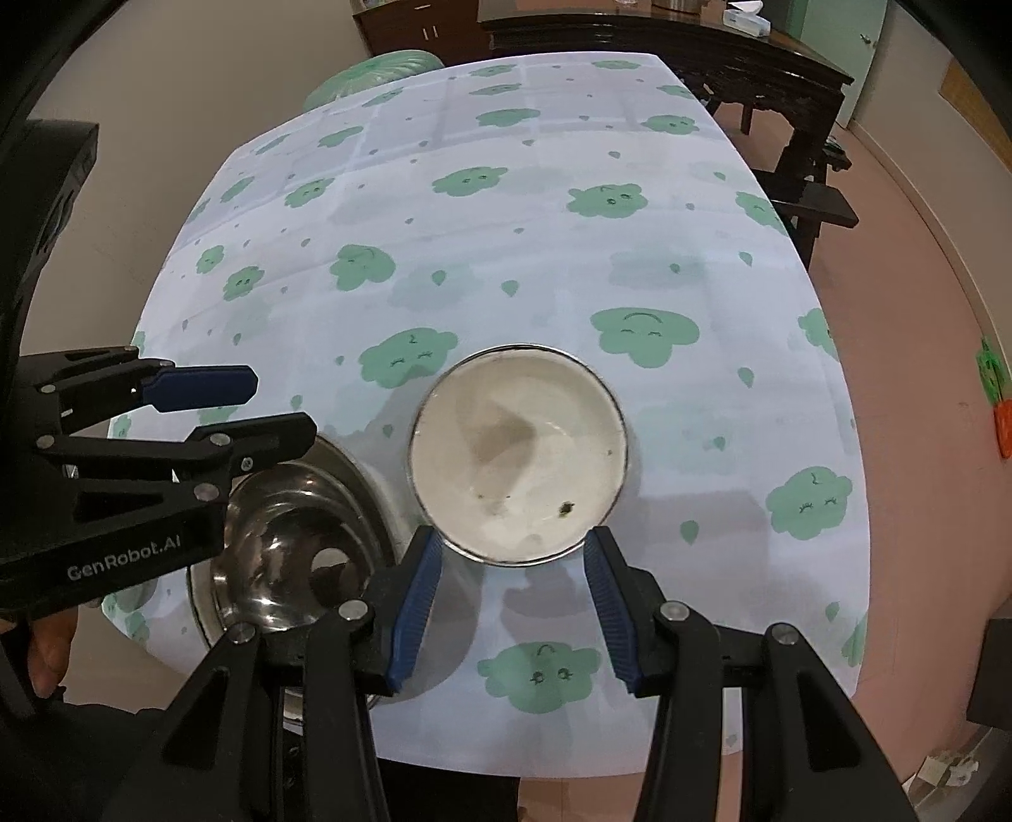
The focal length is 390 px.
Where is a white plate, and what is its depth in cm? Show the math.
Position in the image: (518, 437)
Opposite edges: (518, 346), (518, 564)
Apparent size = 564 − 346 = 218 px
Actual size ≈ 11.5 cm
Distance = focal length × actual size / apparent size = 390 × 11.5 / 218 = 20.6 cm
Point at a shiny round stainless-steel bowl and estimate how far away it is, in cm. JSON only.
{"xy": [307, 535], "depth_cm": 19.7}
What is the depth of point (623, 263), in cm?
24.8
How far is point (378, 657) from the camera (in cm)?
6.4
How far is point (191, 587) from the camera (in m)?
0.165
